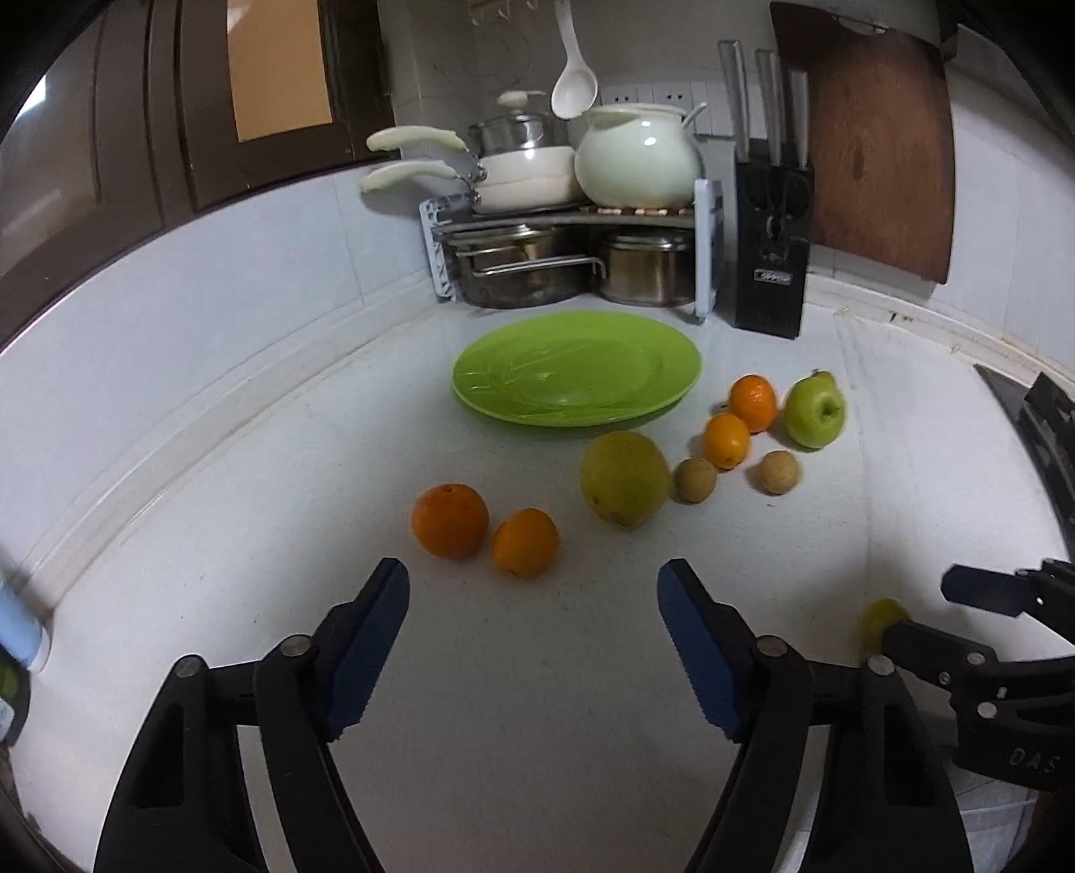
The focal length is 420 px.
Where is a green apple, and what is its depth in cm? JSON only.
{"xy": [815, 407], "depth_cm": 23.0}
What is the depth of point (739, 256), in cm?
38.3
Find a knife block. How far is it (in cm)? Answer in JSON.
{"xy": [774, 198], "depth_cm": 30.6}
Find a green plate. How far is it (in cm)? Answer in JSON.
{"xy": [565, 368], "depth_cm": 37.8}
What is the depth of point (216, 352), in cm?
35.9
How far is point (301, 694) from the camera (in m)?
0.058
